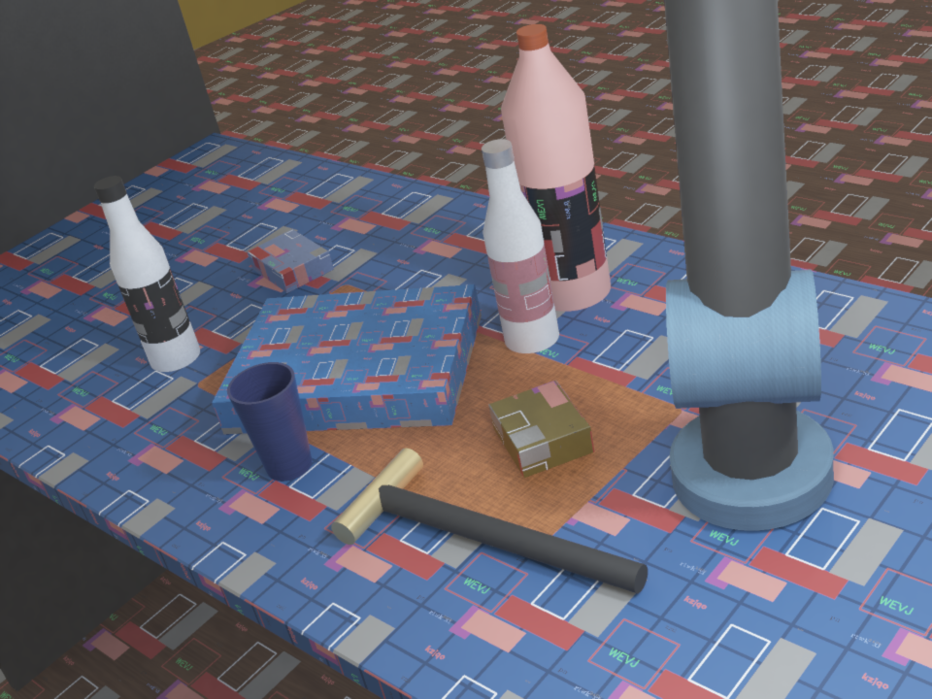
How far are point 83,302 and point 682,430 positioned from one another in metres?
0.854

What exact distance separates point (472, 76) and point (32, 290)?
7.571ft

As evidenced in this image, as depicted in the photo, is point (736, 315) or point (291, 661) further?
point (291, 661)

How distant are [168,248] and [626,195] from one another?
4.980ft

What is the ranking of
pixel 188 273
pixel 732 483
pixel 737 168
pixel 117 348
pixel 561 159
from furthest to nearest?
pixel 188 273, pixel 117 348, pixel 561 159, pixel 732 483, pixel 737 168

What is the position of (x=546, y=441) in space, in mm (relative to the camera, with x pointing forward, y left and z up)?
(1133, -74, -85)

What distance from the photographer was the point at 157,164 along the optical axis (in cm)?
191.5

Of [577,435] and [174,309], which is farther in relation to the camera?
[174,309]

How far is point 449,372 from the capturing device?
48.53 inches

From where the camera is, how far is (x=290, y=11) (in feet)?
15.041

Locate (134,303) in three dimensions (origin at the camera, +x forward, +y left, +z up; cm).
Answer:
(136.2, 36.9, 5.1)

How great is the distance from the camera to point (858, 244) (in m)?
2.587

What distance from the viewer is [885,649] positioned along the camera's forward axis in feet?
2.994

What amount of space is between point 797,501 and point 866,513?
6.3 cm

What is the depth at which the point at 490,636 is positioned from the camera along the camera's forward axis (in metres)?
0.994

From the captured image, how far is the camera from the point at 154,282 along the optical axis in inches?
53.23

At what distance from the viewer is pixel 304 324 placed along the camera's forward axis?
1358 mm
